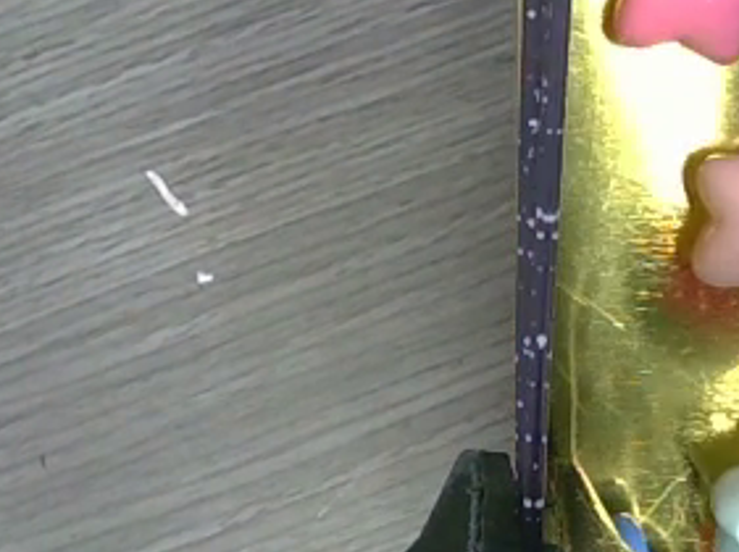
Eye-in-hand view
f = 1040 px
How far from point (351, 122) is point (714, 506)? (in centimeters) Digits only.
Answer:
10.1
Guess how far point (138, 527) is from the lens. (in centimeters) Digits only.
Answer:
21.8
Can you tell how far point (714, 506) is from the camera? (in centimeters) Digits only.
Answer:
18.1
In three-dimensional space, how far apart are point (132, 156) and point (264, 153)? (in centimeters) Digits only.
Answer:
2.6
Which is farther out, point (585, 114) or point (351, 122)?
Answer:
point (351, 122)
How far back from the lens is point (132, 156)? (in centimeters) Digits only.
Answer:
21.3
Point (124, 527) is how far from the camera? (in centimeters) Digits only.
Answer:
21.8
